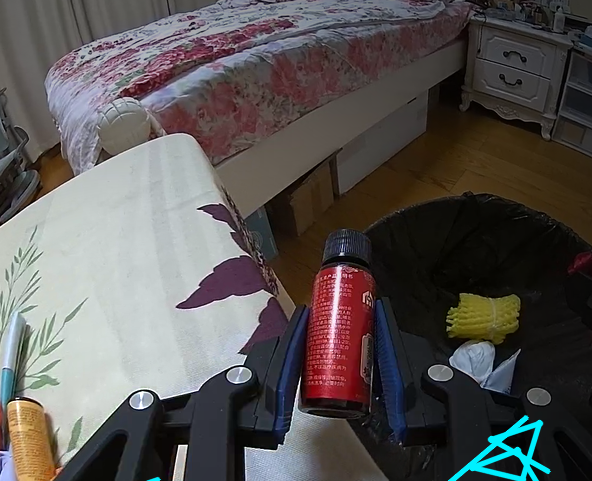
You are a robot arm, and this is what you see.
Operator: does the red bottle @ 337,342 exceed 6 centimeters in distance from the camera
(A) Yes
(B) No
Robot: A
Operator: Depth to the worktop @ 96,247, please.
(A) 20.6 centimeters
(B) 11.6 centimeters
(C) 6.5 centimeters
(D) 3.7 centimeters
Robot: A
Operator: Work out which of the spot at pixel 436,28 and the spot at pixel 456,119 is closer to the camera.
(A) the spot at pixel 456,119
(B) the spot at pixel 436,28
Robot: B
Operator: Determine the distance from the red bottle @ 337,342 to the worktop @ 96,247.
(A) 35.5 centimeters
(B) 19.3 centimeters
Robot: B
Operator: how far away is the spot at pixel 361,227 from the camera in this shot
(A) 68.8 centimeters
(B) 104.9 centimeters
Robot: B
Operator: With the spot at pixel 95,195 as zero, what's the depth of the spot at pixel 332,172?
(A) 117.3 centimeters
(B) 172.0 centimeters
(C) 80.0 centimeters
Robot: C
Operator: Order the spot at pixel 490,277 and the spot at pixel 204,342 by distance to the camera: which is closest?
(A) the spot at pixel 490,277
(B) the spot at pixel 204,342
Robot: B
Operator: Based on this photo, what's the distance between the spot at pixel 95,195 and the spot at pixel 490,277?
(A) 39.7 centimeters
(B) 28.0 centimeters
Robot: A
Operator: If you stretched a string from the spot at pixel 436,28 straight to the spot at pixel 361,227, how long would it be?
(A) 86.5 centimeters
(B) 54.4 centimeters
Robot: A
